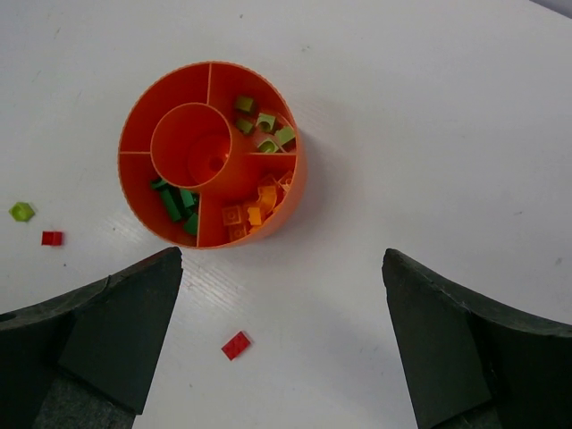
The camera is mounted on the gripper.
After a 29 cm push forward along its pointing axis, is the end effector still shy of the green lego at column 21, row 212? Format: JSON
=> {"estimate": false}
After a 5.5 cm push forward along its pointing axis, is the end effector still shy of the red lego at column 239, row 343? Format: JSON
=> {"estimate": false}
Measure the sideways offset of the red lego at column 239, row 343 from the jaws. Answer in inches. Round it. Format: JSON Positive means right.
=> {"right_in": -2}
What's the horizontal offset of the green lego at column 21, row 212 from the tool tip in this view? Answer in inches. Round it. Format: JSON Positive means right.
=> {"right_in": -12}
